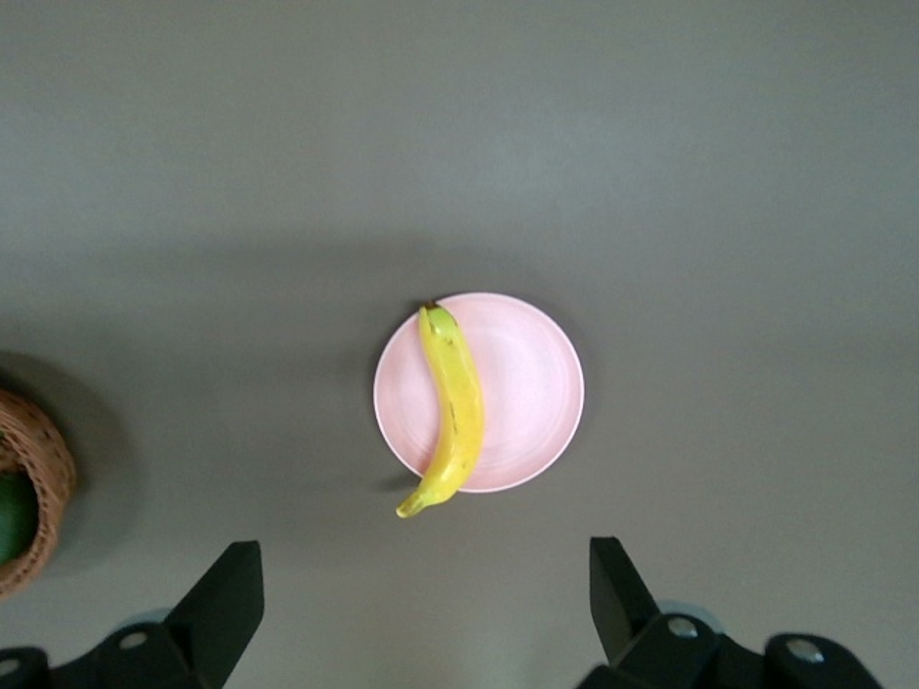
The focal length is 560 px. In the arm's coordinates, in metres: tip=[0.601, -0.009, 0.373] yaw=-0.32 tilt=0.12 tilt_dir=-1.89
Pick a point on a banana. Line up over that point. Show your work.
Banana: at (448, 355)
Spot straight below the gripper: (446, 328)
Gap right in the image ~ 0.002 m
Gap up in the image ~ -0.024 m
Image right, in the arm's axes = (cos(yaw), sin(yaw)) = (cos(-0.32), sin(-0.32)) = (0.949, -0.315)
Image up, in the arm's axes = (-sin(yaw), cos(yaw)) = (0.315, 0.949)
Move = gap right * image right + gap up * image up = 0.002 * (0.949, -0.315) + (-0.024) * (0.315, 0.949) = (-0.006, -0.023) m
New position = tip + move = (0.601, -0.009) + (-0.006, -0.023) = (0.595, -0.032) m
Distance to move = sqrt((-0.006)**2 + (-0.023)**2) = 0.024 m
Lined up before the move (within 0.02 m)? 0.024 >= 0.02, so no
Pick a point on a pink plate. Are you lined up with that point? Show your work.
Pink plate: at (527, 365)
Spot straight below the gripper: (446, 328)
Gap right in the image ~ 0.076 m
Gap up in the image ~ -0.044 m
Image right, in the arm's axes = (cos(yaw), sin(yaw)) = (cos(-0.32), sin(-0.32)) = (0.949, -0.315)
Image up, in the arm's axes = (-sin(yaw), cos(yaw)) = (0.315, 0.949)
Move = gap right * image right + gap up * image up = 0.076 * (0.949, -0.315) + (-0.044) * (0.315, 0.949) = (0.058, -0.066) m
New position = tip + move = (0.601, -0.009) + (0.058, -0.066) = (0.659, -0.075) m
Distance to move = sqrt(0.058**2 + (-0.066)**2) = 0.088 m
Lined up (within 0.02 m)? 0.088 >= 0.02, so no
